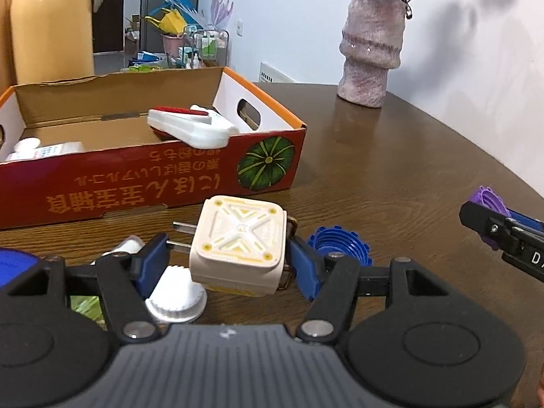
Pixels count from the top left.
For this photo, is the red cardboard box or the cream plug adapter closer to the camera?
Closer: the cream plug adapter
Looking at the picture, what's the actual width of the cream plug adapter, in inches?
Best guess: 1.6 in.
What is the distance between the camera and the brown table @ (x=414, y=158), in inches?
Roughly 16.1 in.
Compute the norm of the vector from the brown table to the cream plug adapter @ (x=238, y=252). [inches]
Best guess: 15.8 in.
